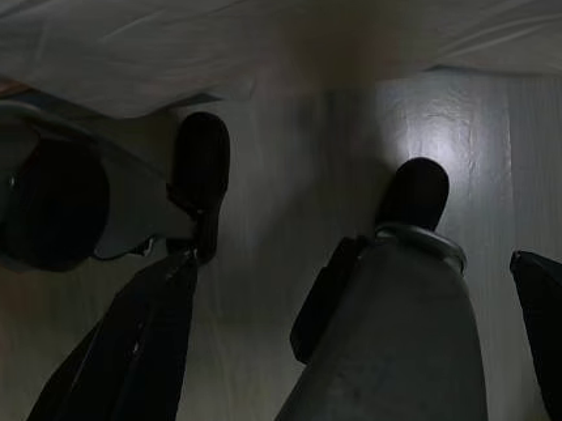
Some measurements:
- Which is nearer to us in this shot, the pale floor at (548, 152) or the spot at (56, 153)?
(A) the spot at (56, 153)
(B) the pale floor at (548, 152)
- A
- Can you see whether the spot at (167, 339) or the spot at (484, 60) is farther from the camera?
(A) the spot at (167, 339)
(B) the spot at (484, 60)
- B
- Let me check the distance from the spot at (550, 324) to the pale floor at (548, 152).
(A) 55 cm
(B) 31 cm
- A
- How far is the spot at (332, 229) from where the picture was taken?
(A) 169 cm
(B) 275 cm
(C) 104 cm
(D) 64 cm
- D
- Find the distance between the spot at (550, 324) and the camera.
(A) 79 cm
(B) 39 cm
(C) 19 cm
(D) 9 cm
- D
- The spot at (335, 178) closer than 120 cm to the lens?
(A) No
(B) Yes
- B
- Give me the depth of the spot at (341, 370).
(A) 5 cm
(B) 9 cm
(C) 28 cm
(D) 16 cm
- D
